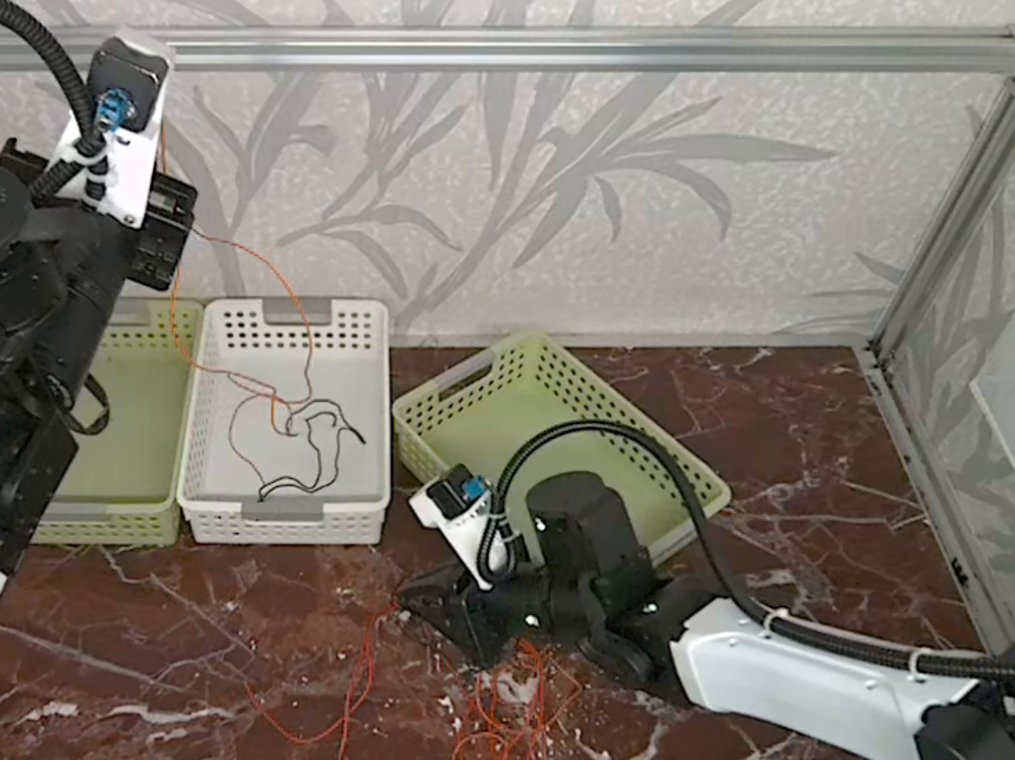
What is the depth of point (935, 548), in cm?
106.6
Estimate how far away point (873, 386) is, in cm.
122.5
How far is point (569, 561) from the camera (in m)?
0.72
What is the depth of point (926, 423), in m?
1.22
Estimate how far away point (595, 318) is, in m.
1.24
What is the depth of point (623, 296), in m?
1.24
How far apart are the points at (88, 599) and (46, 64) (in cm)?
69.0
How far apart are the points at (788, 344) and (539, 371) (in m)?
0.34
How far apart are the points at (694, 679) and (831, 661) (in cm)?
9.9
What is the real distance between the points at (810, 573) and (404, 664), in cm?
43.3
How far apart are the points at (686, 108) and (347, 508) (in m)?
0.54
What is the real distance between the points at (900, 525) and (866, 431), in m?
0.13
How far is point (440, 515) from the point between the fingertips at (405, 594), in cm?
11.5
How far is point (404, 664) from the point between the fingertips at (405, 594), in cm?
12.5
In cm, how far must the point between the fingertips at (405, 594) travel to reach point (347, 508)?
14.7
